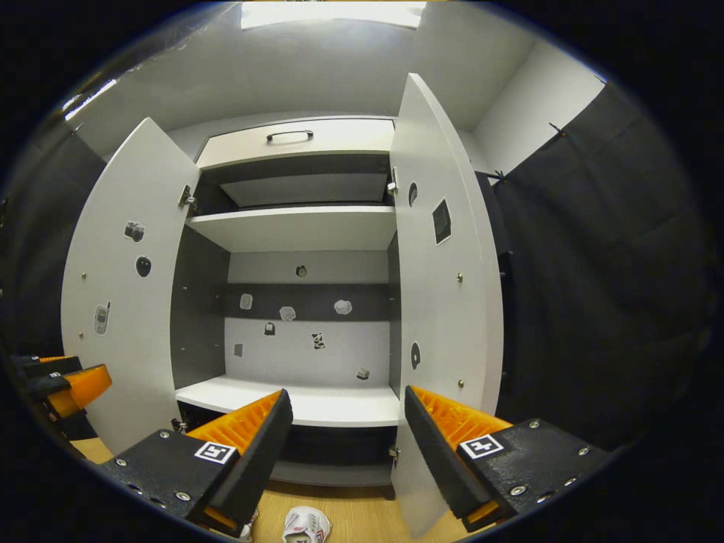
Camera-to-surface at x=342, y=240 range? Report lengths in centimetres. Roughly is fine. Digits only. 63
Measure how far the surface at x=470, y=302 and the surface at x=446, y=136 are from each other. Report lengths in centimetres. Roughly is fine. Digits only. 18
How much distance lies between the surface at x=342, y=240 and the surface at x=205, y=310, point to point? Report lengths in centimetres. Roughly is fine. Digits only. 43
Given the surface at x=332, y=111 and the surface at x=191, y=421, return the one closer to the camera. surface at x=191, y=421
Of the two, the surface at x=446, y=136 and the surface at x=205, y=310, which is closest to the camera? surface at x=446, y=136
